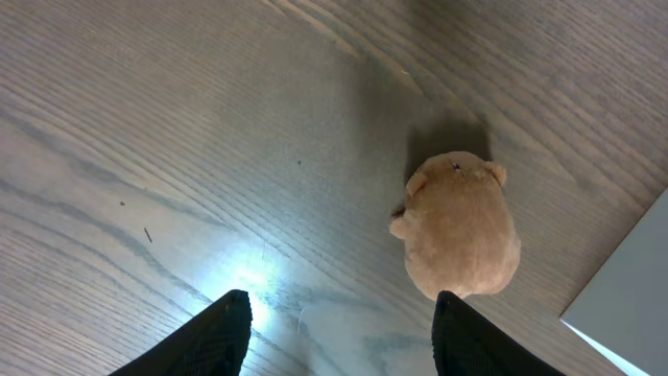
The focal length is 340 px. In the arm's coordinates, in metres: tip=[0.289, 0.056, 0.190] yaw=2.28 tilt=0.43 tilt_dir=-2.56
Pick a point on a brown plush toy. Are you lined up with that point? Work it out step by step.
Brown plush toy: pixel (453, 226)
Where the gripper would land: (322, 221)
Error right in the picture ≈ 0.084 m
Error up in the picture ≈ 0.007 m
Picture right, in the arm's axes = (cos(yaw), sin(yaw)) = (cos(2.28), sin(2.28)) = (-0.651, 0.759)
Picture up, in the arm's axes = (-sin(yaw), cos(yaw)) = (-0.759, -0.651)
Move = error right × picture right + error up × picture up = 0.084 × (-0.651, 0.759) + 0.007 × (-0.759, -0.651) = (-0.060, 0.059) m
New position = tip + move = (0.289, 0.056) + (-0.060, 0.059) = (0.229, 0.115) m
Length of the move = √((-0.060)² + 0.059²) = 0.084 m
Lined up (within 0.02 m)? 0.084 ≥ 0.02, so no
